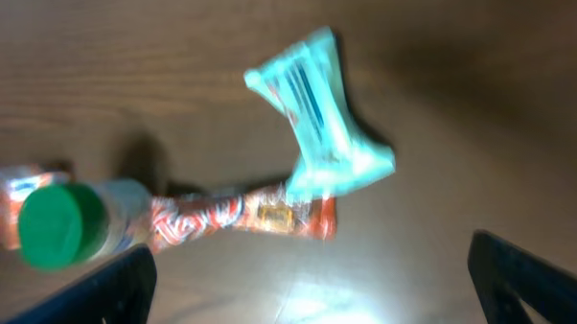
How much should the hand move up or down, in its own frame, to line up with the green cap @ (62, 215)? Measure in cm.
The up/down move of the end effector in its own frame that lines it up with the green cap @ (62, 215) is 7.2 cm down.

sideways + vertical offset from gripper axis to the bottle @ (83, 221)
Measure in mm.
Aligning the claw with the bottle @ (83, 221) in the gripper's frame takes 169 mm left and 76 mm down.

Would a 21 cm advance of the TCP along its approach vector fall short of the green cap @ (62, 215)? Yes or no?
no

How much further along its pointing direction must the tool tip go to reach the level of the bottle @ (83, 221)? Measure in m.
The gripper's remaining advance to be level with the bottle @ (83, 221) is 0.118 m.

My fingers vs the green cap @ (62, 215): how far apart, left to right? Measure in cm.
The arm's lateral step to align the jaws with the green cap @ (62, 215) is 18.5 cm left.

